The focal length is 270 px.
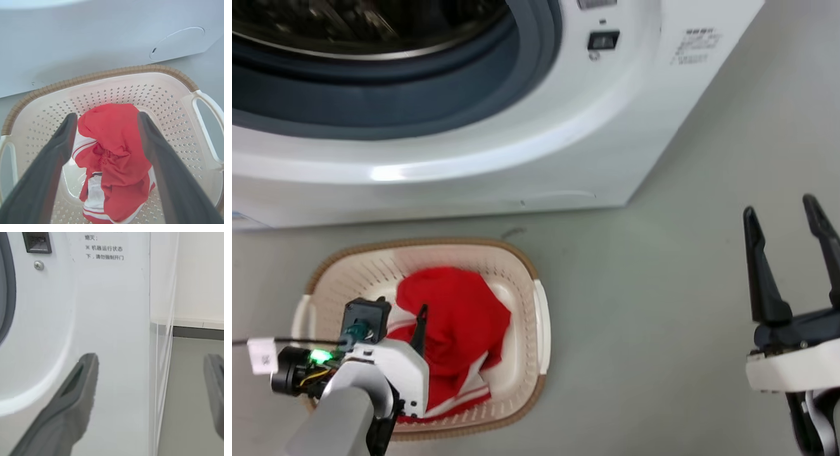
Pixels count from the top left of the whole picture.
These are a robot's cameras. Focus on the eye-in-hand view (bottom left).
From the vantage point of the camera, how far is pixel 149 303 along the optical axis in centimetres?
22.4

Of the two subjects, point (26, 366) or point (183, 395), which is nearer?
point (26, 366)

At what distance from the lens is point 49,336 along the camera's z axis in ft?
0.98

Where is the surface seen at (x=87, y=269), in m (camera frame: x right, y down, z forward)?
(-0.020, -0.060, 0.219)

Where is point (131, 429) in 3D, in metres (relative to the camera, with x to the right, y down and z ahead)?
(0.023, 0.106, 0.331)

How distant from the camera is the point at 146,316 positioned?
0.23m

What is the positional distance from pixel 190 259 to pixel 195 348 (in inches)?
11.31

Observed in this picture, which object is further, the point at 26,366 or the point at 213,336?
the point at 213,336

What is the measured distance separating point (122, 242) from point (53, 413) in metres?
0.15

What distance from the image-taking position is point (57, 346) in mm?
297

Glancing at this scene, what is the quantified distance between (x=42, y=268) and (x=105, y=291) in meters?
0.07

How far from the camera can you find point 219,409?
8.6cm

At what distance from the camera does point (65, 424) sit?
0.08 m

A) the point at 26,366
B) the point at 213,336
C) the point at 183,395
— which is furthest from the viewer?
the point at 213,336

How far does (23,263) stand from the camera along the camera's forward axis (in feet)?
0.84

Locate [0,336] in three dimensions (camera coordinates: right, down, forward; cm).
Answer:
(-12.6, -0.8, 32.1)

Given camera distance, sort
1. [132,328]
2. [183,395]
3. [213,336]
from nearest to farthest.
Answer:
[132,328] < [183,395] < [213,336]

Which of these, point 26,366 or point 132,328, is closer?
point 132,328

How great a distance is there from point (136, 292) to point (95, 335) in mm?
62

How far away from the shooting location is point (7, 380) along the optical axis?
36.5 centimetres

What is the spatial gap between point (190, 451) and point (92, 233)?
1.731 feet

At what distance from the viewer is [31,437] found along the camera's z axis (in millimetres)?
76

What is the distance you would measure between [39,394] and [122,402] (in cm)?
10.2
